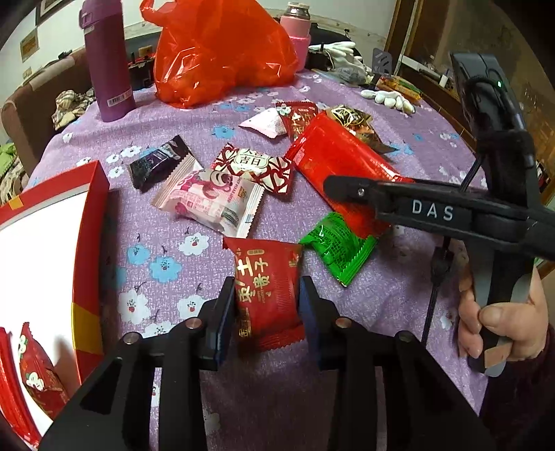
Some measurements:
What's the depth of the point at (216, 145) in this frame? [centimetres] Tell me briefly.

Close to 21.0 centimetres.

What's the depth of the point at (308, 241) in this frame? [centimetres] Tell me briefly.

Close to 14.3 centimetres.

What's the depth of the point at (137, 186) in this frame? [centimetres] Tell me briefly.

Close to 16.1 centimetres.

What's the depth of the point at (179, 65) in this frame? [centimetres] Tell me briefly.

Close to 22.7 centimetres.

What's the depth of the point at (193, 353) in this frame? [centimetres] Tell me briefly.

Close to 6.1 centimetres.

